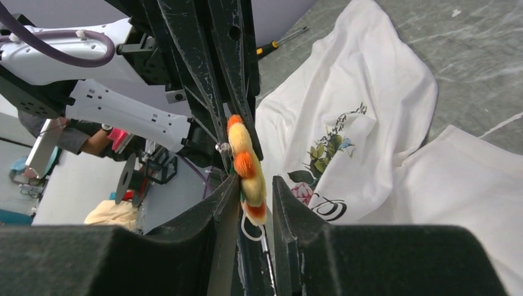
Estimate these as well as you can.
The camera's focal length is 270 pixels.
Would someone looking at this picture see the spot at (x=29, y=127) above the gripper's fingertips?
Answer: yes
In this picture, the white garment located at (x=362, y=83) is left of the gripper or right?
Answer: right
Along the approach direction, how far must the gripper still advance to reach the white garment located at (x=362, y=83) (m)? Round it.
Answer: approx. 0.28m
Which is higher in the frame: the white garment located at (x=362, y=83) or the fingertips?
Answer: the white garment located at (x=362, y=83)
